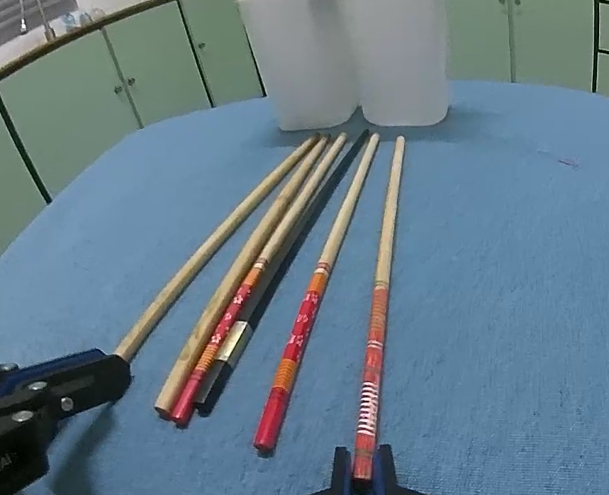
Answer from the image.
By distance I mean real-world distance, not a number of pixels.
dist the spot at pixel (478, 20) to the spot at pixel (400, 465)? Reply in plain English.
approx 1980 millimeters
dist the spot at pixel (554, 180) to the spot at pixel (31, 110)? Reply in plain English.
approx 1571 millimeters
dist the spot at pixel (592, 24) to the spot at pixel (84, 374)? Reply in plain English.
approx 1998 millimeters
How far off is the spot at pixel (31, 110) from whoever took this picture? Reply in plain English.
Maybe 1249 millimeters.
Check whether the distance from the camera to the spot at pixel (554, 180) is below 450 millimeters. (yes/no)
yes
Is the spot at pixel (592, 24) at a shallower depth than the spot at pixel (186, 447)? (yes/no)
no
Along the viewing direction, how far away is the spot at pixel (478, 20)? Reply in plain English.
1617 millimeters or so.
